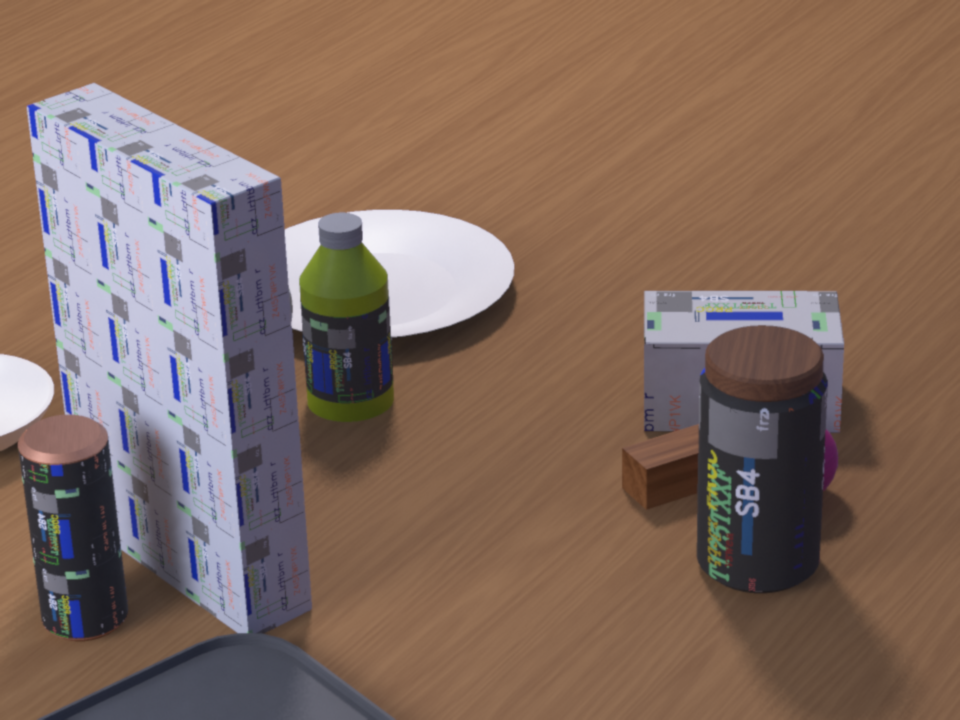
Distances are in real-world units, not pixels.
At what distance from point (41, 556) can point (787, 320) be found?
0.54 m

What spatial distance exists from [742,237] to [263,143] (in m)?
0.44

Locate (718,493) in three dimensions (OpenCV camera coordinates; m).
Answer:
(0.145, 0.081, 1.559)

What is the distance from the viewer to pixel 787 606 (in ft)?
5.17

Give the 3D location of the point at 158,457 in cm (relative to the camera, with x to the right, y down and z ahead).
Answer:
(-19.6, 5.9, 156.4)

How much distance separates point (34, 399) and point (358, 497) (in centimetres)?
25.5

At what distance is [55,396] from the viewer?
1823mm

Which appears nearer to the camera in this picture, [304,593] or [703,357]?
[304,593]

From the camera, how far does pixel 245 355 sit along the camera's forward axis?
1.47m

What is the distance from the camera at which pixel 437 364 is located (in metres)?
1.85

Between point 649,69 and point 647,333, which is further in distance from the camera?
point 649,69

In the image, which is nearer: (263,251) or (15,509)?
(263,251)

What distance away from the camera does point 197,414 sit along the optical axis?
1508 millimetres

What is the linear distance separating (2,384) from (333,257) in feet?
0.86

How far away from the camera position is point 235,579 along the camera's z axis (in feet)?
5.06

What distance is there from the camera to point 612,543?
5.382ft

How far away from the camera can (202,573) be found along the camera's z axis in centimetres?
157.3
